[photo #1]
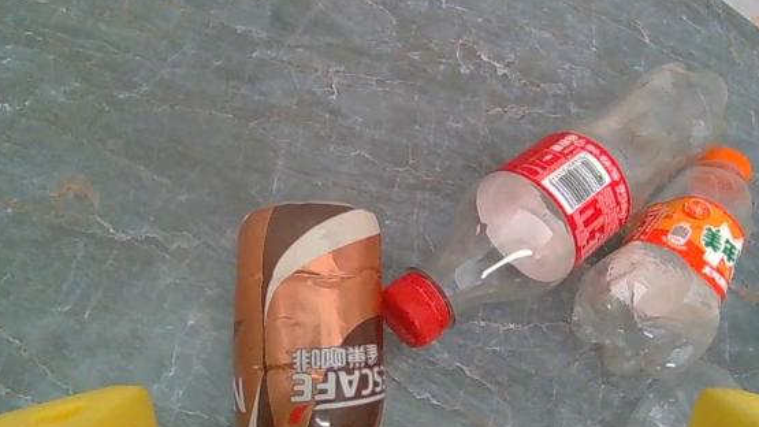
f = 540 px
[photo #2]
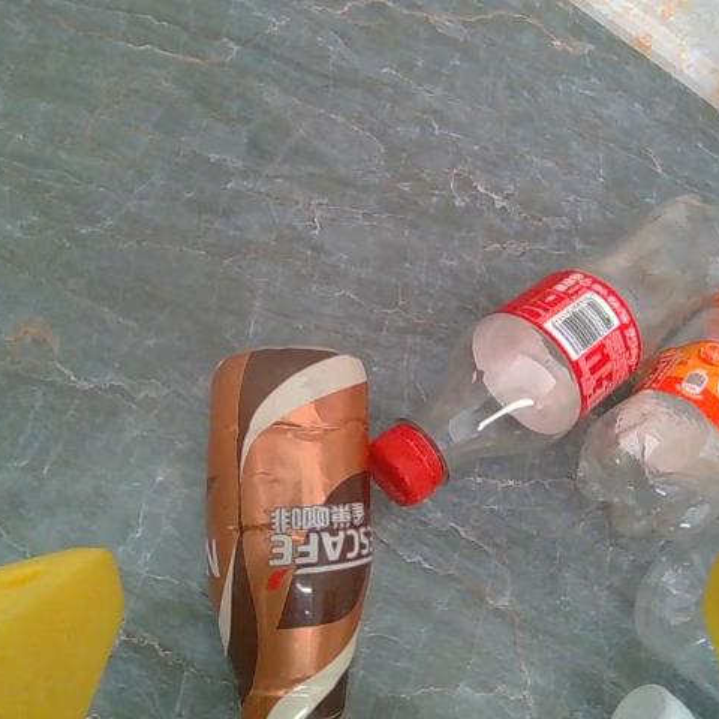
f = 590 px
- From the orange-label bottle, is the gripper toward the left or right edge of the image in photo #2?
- left
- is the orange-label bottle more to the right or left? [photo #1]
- right
